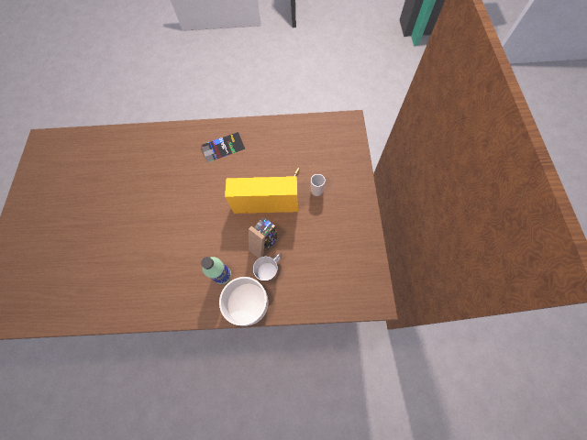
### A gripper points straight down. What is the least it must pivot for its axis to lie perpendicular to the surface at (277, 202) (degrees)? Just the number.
90

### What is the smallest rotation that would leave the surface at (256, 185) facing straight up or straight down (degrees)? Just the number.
0

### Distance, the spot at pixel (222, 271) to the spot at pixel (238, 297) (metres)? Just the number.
0.113

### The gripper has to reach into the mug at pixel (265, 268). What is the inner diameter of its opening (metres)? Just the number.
0.068

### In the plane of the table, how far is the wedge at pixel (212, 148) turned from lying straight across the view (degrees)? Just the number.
23

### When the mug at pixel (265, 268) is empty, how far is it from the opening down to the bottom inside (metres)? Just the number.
0.055

